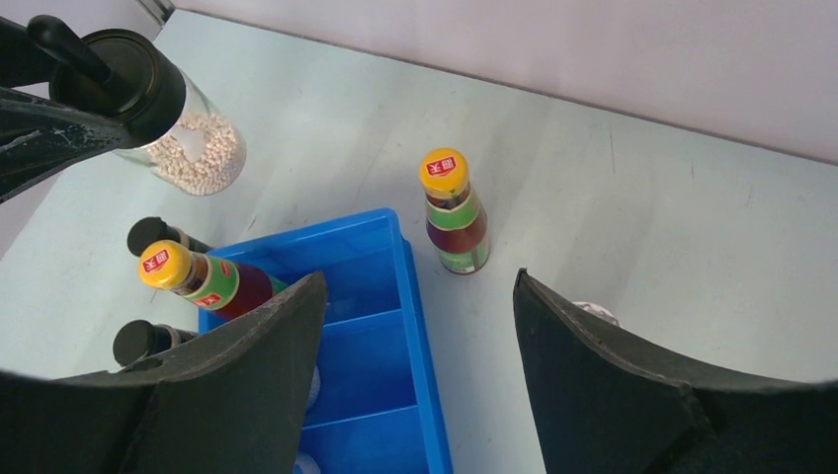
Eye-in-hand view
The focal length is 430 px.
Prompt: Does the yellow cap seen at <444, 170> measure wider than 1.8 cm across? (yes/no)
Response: Yes.

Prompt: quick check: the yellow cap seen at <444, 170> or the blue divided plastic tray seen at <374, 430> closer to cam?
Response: The yellow cap.

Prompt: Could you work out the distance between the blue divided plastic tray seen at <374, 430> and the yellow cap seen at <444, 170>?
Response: 10.5 in.

